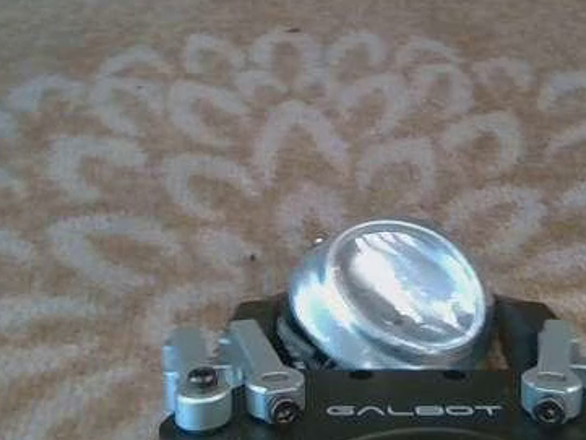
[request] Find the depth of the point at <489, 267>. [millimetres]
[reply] 241 millimetres
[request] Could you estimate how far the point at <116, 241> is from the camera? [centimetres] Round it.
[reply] 26 centimetres
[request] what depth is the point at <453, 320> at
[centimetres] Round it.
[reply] 17 centimetres
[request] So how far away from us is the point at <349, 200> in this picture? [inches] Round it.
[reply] 11 inches
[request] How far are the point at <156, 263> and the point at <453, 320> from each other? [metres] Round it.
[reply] 0.12 metres
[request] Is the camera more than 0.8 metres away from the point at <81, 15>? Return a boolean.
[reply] false
